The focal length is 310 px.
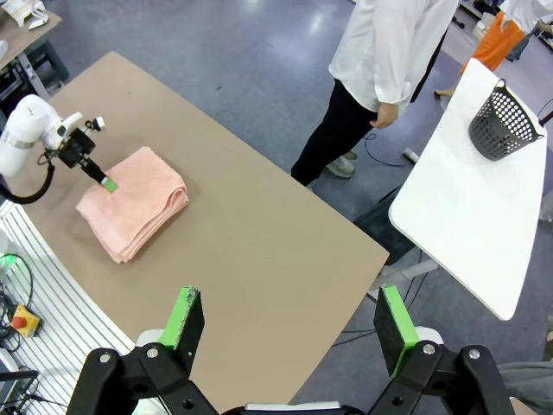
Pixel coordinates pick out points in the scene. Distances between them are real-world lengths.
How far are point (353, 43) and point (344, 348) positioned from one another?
1.466 m

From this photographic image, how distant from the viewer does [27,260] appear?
2.591 ft

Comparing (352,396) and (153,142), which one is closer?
(153,142)

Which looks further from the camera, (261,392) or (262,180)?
(262,180)

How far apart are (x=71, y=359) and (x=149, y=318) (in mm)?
361

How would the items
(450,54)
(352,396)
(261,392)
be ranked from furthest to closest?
(450,54) → (352,396) → (261,392)

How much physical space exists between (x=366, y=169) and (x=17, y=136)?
6.139 ft

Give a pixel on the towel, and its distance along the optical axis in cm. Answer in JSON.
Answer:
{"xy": [132, 203], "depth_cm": 70.9}

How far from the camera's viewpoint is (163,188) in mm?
735

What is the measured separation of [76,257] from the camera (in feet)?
2.276

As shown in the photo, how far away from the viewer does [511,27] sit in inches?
61.90

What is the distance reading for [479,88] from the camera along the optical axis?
3.942ft

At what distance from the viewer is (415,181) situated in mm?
931

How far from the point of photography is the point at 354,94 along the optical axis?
3.184 ft

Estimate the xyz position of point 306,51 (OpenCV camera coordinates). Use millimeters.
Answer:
(235, -1318, 2309)

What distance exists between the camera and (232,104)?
2000 mm

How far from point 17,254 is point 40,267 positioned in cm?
11.3

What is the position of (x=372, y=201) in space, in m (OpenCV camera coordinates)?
(0.596, -0.075, 1.890)
